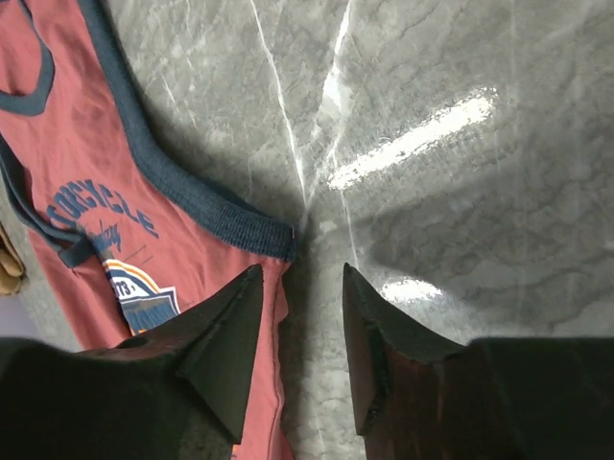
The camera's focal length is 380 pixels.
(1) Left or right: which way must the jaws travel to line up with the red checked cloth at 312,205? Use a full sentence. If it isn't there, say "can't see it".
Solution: can't see it
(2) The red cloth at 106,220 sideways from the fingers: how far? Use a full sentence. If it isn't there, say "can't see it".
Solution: Centering the tool tip on the red cloth at 106,220 calls for a sideways translation of 161 millimetres to the left.
